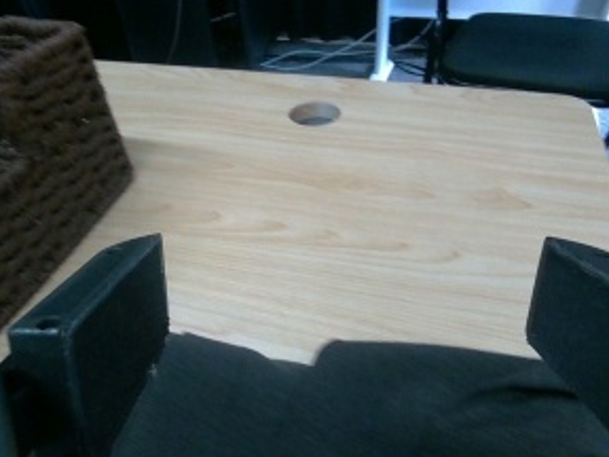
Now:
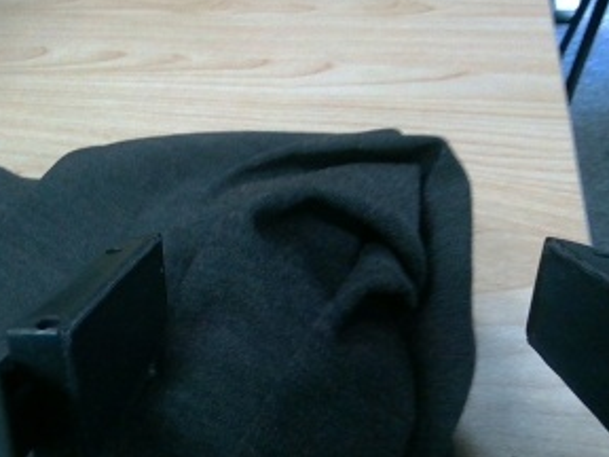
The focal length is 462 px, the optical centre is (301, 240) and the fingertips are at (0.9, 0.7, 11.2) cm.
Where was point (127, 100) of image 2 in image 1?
[299, 272]
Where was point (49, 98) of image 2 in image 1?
[233, 263]
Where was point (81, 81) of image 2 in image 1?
[256, 249]
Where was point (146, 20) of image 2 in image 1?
[295, 193]
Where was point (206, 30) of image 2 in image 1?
[347, 209]
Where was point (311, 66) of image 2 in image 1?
[442, 254]
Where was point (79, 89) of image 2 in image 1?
[256, 257]
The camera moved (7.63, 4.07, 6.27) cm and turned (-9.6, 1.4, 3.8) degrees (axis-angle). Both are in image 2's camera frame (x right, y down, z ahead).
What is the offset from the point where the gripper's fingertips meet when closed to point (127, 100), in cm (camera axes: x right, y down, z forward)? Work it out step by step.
In image 1: (299, 272)
Lens distortion: small
Corrected for the turn = (299, 272) rotated by (9.6, -1.4, -3.8) degrees = (287, 195)
Parallax in x = 287 - 127 = 160 px
Pixels from centre = 287 - 301 = -14 px
Depth = (focal length * move right - pixels from centre * move ahead) / parallax = (462 * 7.63 - (-14) * 6.27) / 160 = (3525.06 - (-87.78)) / 160 = 3612.84 / 160 = 22.6 cm
Right of the camera = (x - centre x) * depth / focal length = (127 - 301) * 22.6 / 462 = -8.5 cm
Down from the camera = (y - centre y) * depth / focal length = (100 - 240) * 22.6 / 462 = -6.8 cm
From the fingertips = (right, down, depth) - fingertips = (-8.5, -6.8, 22.6) - (0.9, 0.7, 11.2) = (-9.4, -7.5, 11.4) cm
Between the fingers? no
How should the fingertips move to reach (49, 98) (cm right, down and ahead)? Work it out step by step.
In image 1: (233, 263)
Lens distortion: small
Corrected for the turn = (233, 263) rotated by (9.6, -1.4, -3.8) degrees = (220, 190)
Parallax in x = 220 - 49 = 171 px
Pixels from centre = 220 - 301 = -81 px
Depth = (focal length * move right - pixels from centre * move ahead) / parallax = (462 * 7.63 - (-81) * 6.27) / 171 = (3525.06 - (-507.87)) / 171 = 4032.93 / 171 = 23.6 cm
Right of the camera ≈ -13.0 cm
Down from the camera ≈ -7.4 cm
From the fingertips = (right, down, depth) - fingertips = (-13.0, -7.4, 23.6) - (0.9, 0.7, 11.2) = (-13.9, -8.1, 12.4) cm
Between the fingers? no
